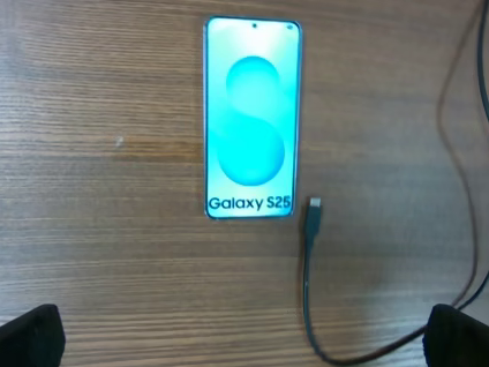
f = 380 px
What lateral correction lines the TCP up with the phone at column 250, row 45?
=> 0.3 cm right.
What's the distance from my viewpoint to the phone?
=> 26.6 cm.
Please report the up or down distance, in the wrist camera image, between the gripper's pointing line and the phone.
=> 4.9 cm up.
